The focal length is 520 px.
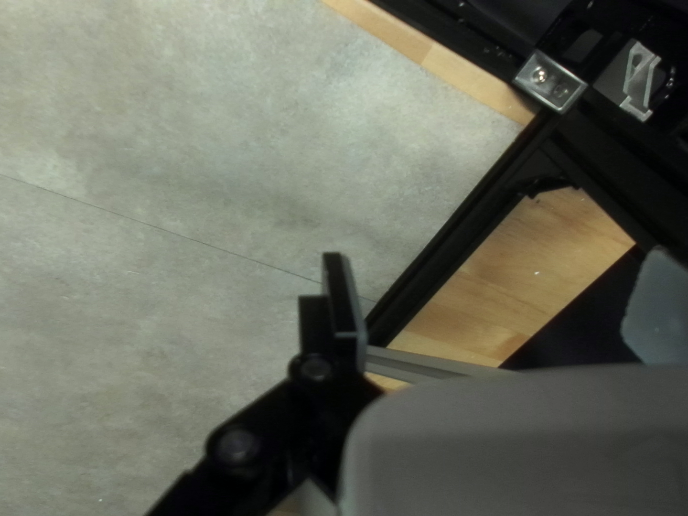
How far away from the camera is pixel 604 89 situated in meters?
0.288

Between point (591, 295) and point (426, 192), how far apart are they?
190 millimetres

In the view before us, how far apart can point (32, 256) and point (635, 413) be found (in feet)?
1.170

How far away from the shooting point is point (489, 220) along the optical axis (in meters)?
0.347

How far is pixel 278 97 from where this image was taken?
0.952 ft

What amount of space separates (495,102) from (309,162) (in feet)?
0.380

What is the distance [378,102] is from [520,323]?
0.246 meters

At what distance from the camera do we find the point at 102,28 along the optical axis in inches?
9.95

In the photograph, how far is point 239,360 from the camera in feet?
1.398

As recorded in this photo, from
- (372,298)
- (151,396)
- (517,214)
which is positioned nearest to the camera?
(517,214)

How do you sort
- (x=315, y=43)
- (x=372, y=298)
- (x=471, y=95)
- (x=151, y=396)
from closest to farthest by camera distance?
1. (x=315, y=43)
2. (x=471, y=95)
3. (x=372, y=298)
4. (x=151, y=396)

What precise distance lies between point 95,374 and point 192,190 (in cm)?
20.0

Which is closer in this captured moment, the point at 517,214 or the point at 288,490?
the point at 288,490

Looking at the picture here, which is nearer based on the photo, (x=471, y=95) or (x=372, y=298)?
(x=471, y=95)

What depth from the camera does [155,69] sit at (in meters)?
0.270

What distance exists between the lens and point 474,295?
1.385 feet

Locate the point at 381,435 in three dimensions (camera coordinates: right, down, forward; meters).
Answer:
(0.005, 0.026, 0.076)

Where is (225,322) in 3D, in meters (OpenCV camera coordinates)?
(-0.092, 0.051, 0.396)

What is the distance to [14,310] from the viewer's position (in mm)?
357

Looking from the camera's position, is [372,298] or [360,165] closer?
[360,165]

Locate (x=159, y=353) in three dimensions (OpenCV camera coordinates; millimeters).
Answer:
(-150, 78, 407)

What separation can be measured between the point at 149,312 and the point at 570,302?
13.39 inches

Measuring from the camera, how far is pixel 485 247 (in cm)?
39.1
